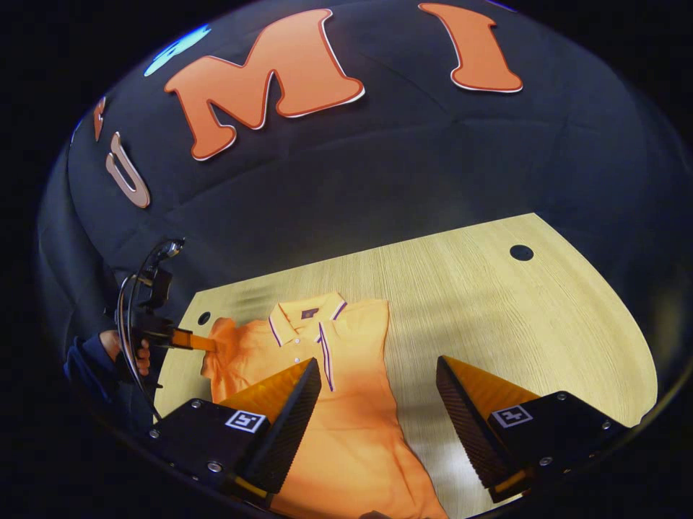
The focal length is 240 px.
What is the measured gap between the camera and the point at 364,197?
17.68 inches

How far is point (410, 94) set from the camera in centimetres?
28.0

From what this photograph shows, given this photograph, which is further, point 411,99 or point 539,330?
point 411,99

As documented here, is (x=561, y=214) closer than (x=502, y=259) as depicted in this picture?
No

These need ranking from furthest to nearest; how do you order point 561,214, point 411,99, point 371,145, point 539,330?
point 561,214 → point 371,145 → point 411,99 → point 539,330

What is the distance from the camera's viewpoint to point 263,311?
19.52 inches

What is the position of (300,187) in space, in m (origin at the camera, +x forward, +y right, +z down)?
(0.434, -0.093, -0.161)

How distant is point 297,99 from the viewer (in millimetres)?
292

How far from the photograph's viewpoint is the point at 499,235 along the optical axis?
43.6cm

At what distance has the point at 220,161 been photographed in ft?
1.24

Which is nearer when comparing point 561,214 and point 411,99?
point 411,99

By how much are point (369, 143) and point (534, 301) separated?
1.357 feet

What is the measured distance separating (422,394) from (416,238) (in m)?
0.40

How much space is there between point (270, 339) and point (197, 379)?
221mm

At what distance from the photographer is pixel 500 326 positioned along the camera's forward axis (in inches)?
10.70

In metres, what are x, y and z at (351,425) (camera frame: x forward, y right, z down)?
(0.222, -0.002, 0.238)

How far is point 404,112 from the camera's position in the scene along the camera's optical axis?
1.011 feet

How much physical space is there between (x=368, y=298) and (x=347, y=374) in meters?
0.18

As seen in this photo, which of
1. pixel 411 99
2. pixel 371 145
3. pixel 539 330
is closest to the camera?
pixel 539 330

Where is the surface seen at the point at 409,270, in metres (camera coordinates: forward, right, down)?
(0.452, 0.127, 0.025)

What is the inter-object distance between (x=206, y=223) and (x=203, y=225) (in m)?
0.02

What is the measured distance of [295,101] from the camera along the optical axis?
29.6 cm

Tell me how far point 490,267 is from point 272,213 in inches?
18.27
